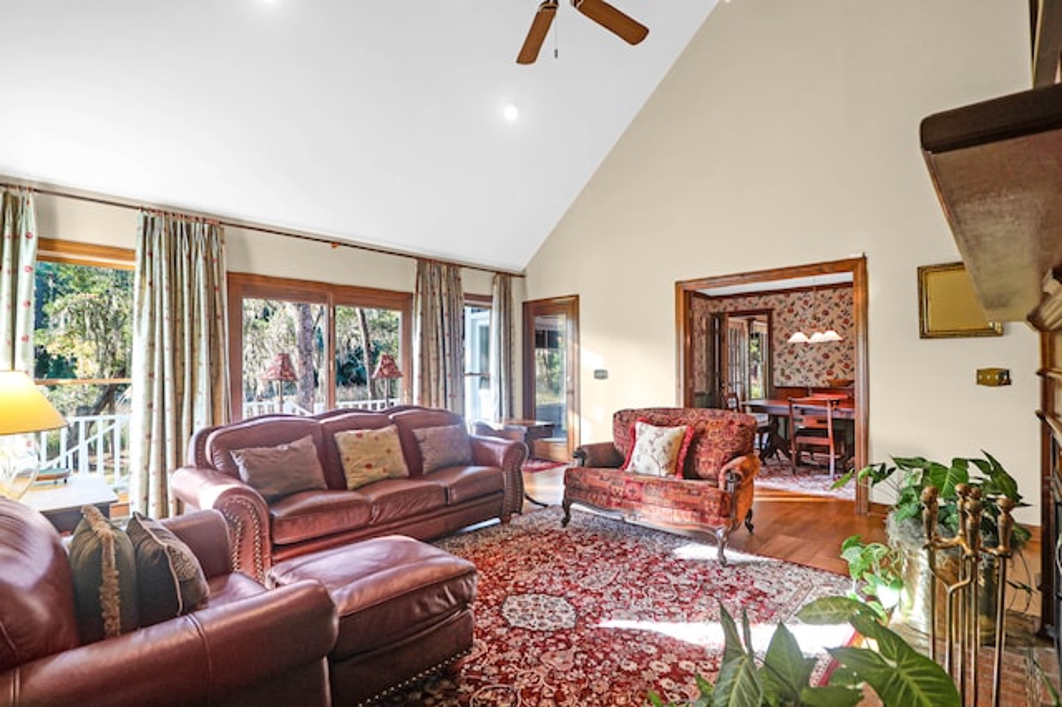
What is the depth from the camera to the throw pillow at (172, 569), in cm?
153.8
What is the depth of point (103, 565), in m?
1.467
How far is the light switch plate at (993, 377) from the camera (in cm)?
382.2
